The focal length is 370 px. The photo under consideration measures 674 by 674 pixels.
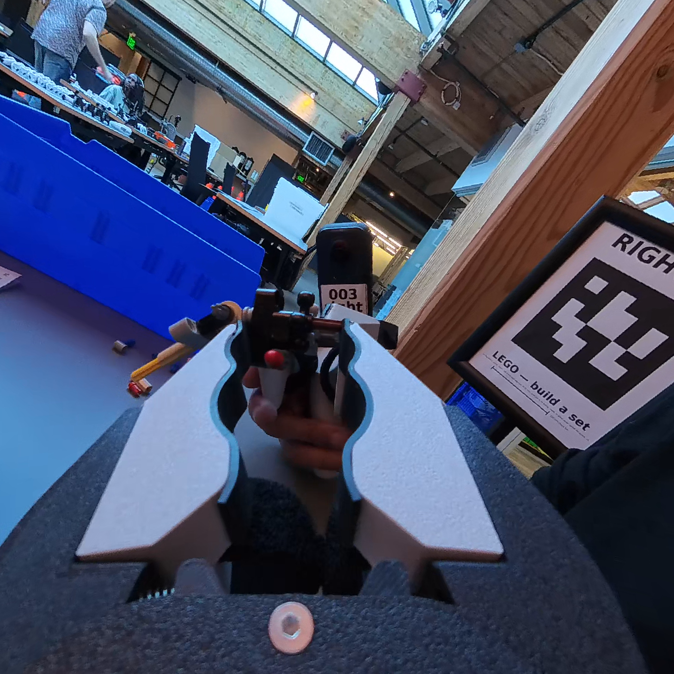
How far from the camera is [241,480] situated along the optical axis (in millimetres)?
75

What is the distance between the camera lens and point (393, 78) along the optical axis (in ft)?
16.495

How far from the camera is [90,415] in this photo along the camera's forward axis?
0.204 m

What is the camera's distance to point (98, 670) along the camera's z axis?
39 mm

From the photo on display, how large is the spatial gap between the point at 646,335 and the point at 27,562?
0.648 m

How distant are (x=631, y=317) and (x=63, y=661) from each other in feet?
2.134

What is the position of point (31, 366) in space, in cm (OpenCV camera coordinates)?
(-18.9, 1.9, 20.8)

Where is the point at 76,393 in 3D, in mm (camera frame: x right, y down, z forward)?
(-164, 36, 213)

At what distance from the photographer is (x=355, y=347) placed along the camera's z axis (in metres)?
0.120

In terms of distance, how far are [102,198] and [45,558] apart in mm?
314

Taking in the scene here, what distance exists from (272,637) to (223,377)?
0.067m

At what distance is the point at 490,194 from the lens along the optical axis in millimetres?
822

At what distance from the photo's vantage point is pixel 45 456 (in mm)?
164

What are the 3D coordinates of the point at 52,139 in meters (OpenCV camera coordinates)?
(-0.333, -0.226, 0.420)

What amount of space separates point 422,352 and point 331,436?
1.970 ft

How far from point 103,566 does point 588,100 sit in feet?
2.974

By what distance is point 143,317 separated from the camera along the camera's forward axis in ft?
1.101

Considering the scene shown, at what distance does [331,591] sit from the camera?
0.084 m
